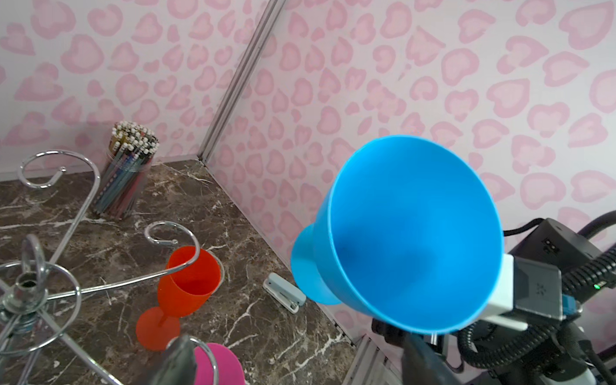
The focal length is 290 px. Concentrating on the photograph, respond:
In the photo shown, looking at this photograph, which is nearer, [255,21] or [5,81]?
[5,81]

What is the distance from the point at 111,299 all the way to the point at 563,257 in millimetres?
615

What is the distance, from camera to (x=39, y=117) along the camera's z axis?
21.01 inches

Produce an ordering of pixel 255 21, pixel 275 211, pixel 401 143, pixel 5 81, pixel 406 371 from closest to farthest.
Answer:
pixel 406 371, pixel 401 143, pixel 5 81, pixel 255 21, pixel 275 211

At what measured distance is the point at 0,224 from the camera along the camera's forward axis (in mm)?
473

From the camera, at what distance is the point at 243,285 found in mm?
691

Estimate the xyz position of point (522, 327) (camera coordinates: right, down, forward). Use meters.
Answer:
(0.127, 0.075, 0.181)

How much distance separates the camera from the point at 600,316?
1.966 ft

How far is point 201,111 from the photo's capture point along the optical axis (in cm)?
85.3

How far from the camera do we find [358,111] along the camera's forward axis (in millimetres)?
748

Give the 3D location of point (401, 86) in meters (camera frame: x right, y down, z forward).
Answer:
(0.218, -0.235, 0.694)

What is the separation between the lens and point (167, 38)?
624mm

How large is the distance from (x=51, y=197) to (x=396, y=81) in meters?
0.774

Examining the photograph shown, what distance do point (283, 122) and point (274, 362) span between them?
1.872ft

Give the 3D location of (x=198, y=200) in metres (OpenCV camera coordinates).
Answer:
(-0.306, 0.019, 0.798)

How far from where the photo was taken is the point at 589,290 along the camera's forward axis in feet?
0.769

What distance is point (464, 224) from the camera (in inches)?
6.26

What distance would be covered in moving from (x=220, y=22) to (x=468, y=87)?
1.935ft

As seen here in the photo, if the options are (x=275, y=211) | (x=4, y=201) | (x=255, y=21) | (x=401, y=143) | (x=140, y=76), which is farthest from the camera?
(x=275, y=211)

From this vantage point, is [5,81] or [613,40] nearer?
[5,81]

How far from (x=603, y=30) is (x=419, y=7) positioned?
31.9cm

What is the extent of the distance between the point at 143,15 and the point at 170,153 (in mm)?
390
